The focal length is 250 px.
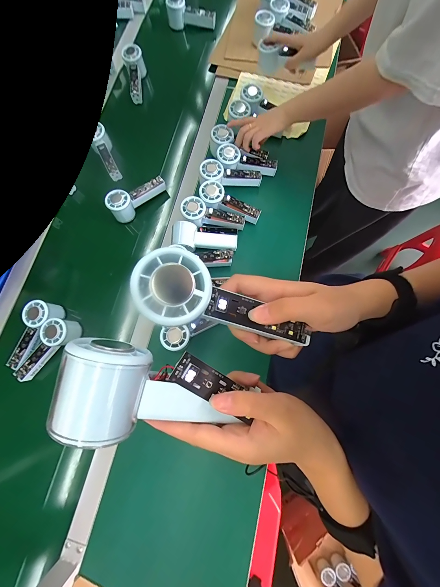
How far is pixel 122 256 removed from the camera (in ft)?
2.492

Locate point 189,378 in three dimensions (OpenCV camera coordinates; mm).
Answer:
(-22, 61, 179)

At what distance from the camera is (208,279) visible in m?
0.186

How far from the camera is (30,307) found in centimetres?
51.4

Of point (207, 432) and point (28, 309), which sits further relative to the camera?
point (28, 309)

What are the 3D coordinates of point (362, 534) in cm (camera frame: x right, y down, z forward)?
(11.8, 19.9, 20.6)

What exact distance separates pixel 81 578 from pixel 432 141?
0.984 metres

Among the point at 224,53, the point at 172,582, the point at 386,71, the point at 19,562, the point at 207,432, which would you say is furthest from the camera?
the point at 224,53

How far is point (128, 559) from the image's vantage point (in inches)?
17.92

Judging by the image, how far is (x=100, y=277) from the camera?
29.22 inches

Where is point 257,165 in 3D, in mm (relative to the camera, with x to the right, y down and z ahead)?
(89, -304, 590)

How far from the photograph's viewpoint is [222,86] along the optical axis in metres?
0.700

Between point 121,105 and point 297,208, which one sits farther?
point 121,105

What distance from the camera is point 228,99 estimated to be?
2.296 feet

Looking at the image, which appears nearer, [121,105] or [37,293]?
[37,293]

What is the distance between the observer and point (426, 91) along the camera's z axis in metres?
0.327

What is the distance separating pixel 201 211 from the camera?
0.551 m

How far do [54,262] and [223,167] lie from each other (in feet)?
1.672

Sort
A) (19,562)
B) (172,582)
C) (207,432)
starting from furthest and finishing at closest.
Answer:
(19,562), (172,582), (207,432)

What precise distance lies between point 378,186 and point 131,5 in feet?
3.021

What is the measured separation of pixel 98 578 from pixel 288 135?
1.008 meters

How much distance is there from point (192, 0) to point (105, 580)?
1.889m

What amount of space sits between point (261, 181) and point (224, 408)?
56.0 centimetres
